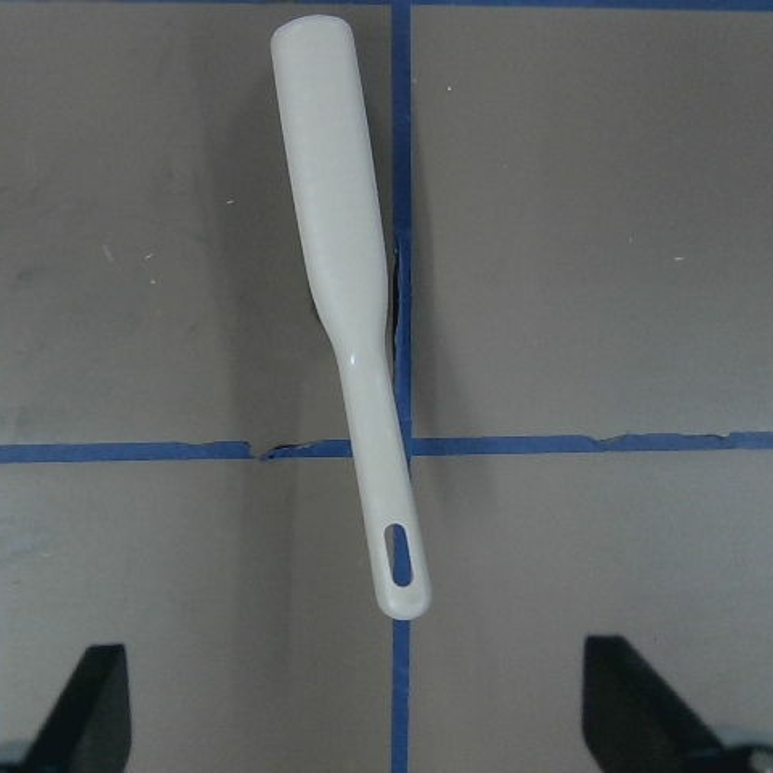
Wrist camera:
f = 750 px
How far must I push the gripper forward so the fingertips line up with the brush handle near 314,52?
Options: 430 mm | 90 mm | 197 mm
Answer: 197 mm
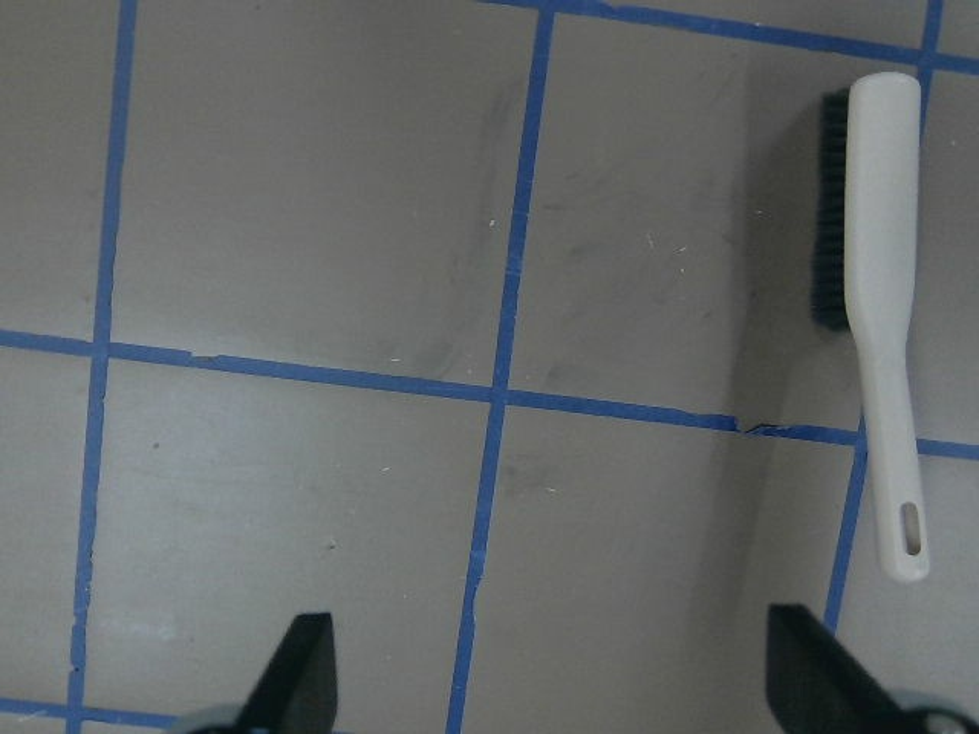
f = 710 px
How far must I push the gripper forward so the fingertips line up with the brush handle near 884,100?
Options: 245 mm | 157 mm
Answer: 245 mm
